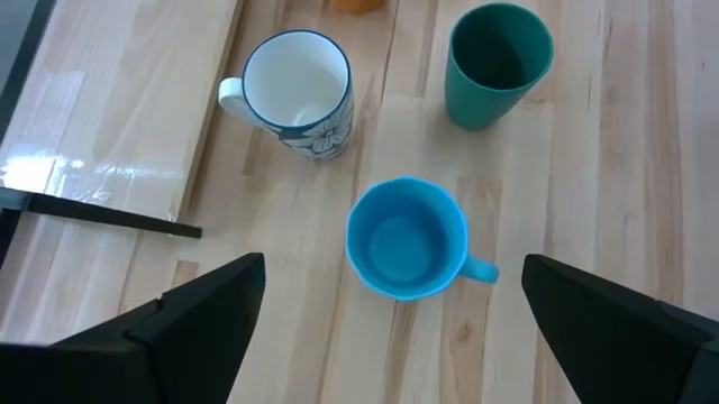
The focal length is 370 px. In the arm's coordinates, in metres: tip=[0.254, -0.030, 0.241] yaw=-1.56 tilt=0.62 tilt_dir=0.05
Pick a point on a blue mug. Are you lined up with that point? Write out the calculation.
Blue mug: pixel (408, 239)
Spot straight below the gripper: (384, 291)
Gap right in the picture: about 0.026 m
Gap up in the picture: about 0.052 m
Picture right, in the arm's axes = (cos(yaw), sin(yaw)) = (cos(-1.56), sin(-1.56)) = (0.011, -1.000)
Picture up, in the arm's axes = (-sin(yaw), cos(yaw)) = (1.000, 0.011)
Move = gap right * picture right + gap up * picture up = 0.026 * (0.011, -1.000) + 0.052 * (1.000, 0.011) = (0.052, -0.025) m
New position = tip + move = (0.254, -0.030) + (0.052, -0.025) = (0.306, -0.055) m
Distance to move = sqrt(0.052^2 + (-0.025)^2) = 0.058 m
Lined up (within 0.02 m)? 0.058 >= 0.02, so no
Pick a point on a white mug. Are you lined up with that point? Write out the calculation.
White mug: pixel (290, 94)
Spot straight below the gripper: (384, 291)
Gap right in the picture: about -0.073 m
Gap up in the picture: about 0.155 m
Picture right, in the arm's axes = (cos(yaw), sin(yaw)) = (cos(-1.56), sin(-1.56)) = (0.011, -1.000)
Picture up, in the arm's axes = (-sin(yaw), cos(yaw)) = (1.000, 0.011)
Move = gap right * picture right + gap up * picture up = -0.073 * (0.011, -1.000) + 0.155 * (1.000, 0.011) = (0.154, 0.075) m
New position = tip + move = (0.254, -0.030) + (0.154, 0.075) = (0.408, 0.045) m
Distance to move = sqrt(0.154^2 + 0.075^2) = 0.171 m
Lined up (within 0.02 m)? 0.171 >= 0.02, so no
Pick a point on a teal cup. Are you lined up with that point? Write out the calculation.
Teal cup: pixel (500, 43)
Spot straight below the gripper: (384, 291)
Gap right in the picture: about 0.105 m
Gap up in the picture: about 0.212 m
Picture right, in the arm's axes = (cos(yaw), sin(yaw)) = (cos(-1.56), sin(-1.56)) = (0.011, -1.000)
Picture up, in the arm's axes = (-sin(yaw), cos(yaw)) = (1.000, 0.011)
Move = gap right * picture right + gap up * picture up = 0.105 * (0.011, -1.000) + 0.212 * (1.000, 0.011) = (0.213, -0.103) m
New position = tip + move = (0.254, -0.030) + (0.213, -0.103) = (0.467, -0.133) m
Distance to move = sqrt(0.213^2 + (-0.103)^2) = 0.237 m
Lined up (within 0.02 m)? 0.237 >= 0.02, so no
